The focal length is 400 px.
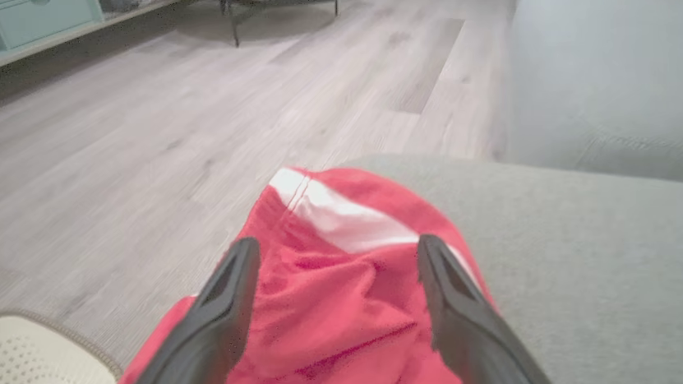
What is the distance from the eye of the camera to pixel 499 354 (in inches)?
2.65

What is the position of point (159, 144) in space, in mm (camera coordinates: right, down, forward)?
(-555, -146, 1219)

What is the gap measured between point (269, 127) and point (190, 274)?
612 mm

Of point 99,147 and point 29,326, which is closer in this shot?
point 29,326

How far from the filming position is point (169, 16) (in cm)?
255.1

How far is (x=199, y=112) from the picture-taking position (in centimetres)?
138.3

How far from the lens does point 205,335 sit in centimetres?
7.2

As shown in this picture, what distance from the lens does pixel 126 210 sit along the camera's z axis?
954mm

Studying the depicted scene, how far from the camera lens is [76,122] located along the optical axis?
1.362 meters

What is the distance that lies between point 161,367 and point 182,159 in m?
1.156

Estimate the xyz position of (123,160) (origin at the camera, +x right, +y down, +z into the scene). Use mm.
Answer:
(-627, -90, 1145)

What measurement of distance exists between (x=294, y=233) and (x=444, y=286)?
115 mm

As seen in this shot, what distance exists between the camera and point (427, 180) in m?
0.366

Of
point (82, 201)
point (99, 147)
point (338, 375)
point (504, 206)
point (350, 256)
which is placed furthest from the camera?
point (99, 147)

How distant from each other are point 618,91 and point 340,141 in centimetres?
74.2

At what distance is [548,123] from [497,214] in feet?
1.173

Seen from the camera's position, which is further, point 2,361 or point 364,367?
point 2,361

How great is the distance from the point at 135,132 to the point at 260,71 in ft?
1.944

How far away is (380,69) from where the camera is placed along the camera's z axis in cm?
164.2

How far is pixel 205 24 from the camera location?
7.708ft

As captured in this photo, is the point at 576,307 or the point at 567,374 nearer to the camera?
the point at 567,374

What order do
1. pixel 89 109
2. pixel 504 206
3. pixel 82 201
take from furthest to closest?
1. pixel 89 109
2. pixel 82 201
3. pixel 504 206

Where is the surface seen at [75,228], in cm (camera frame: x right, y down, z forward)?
(-61.8, 8.4, 90.8)
